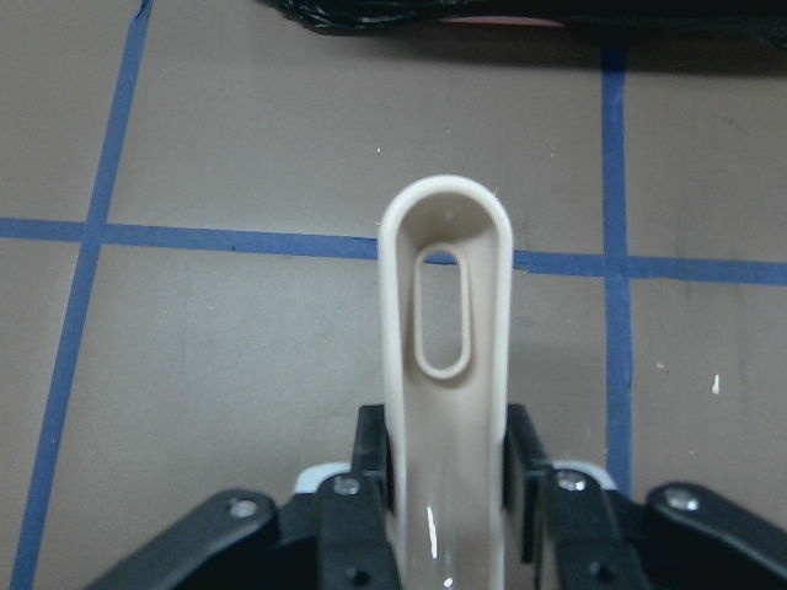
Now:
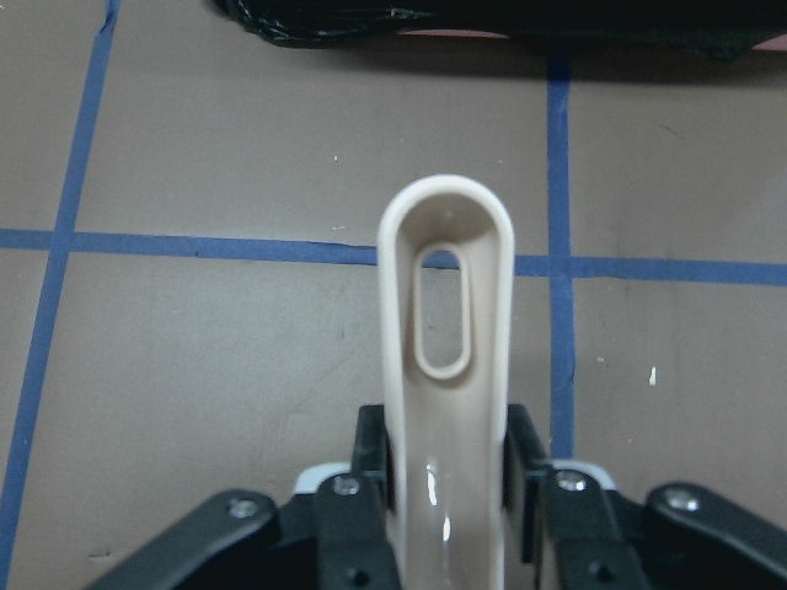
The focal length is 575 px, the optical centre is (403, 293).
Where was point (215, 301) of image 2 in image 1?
[252, 298]
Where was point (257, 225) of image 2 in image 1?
[296, 219]
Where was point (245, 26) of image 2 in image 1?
[285, 13]
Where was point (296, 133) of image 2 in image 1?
[338, 124]
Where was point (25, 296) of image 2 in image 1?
[55, 290]
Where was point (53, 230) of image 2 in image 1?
[85, 221]
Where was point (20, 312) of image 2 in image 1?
[50, 306]
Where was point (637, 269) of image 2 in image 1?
[699, 270]
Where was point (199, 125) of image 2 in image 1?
[237, 115]
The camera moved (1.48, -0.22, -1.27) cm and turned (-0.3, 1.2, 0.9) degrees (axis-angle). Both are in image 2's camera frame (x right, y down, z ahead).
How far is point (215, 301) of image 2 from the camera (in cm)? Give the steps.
In image 1: (252, 298)
Lens distortion: small
Without the rotation = (252, 298) rotated by (0.3, -1.2, -0.9) degrees = (239, 297)
Shift in x = 239 - 215 = 24 px
Pixels from centre = 239 - 403 = -164 px
Depth = (focal length * move right - pixels from centre * move ahead) / shift = (575 * 1.48 - (-164) * (-1.27)) / 24 = (851 - 208.28) / 24 = 642.72 / 24 = 26.8 cm
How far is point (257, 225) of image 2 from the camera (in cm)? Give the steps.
In image 1: (296, 219)
Lens distortion: small
Without the rotation = (296, 219) rotated by (0.3, -1.2, -0.9) degrees = (282, 217)
Shift in x = 282 - 257 = 25 px
Pixels from centre = 282 - 403 = -121 px
Depth = (focal length * move right - pixels from centre * move ahead) / shift = (575 * 1.48 - (-121) * (-1.27)) / 25 = (851 - 153.67) / 25 = 697.33 / 25 = 27.9 cm
